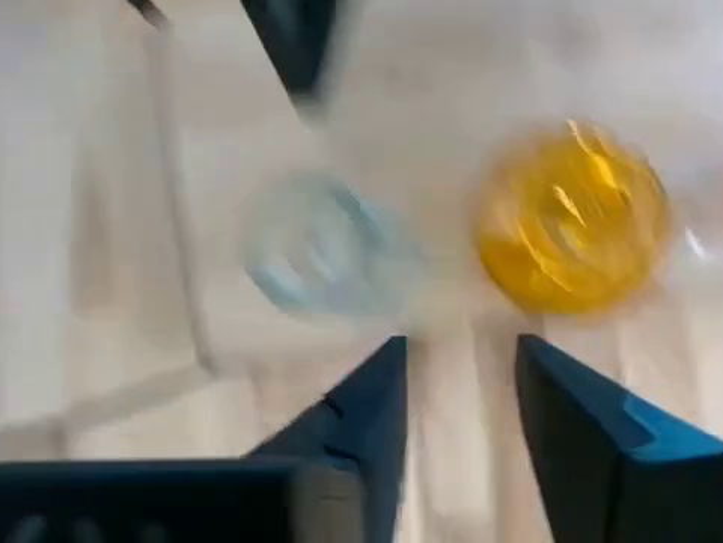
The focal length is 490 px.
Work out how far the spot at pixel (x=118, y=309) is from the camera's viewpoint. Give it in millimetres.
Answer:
332 mm.
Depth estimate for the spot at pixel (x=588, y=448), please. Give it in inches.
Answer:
2.6 in.
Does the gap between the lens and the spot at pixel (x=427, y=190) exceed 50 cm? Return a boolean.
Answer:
False
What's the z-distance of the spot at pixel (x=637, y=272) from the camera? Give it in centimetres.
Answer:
14.9 cm.
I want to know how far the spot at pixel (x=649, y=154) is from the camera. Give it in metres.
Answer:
0.239 m.
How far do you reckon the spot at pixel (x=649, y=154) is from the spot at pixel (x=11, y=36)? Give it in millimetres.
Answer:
405 mm.
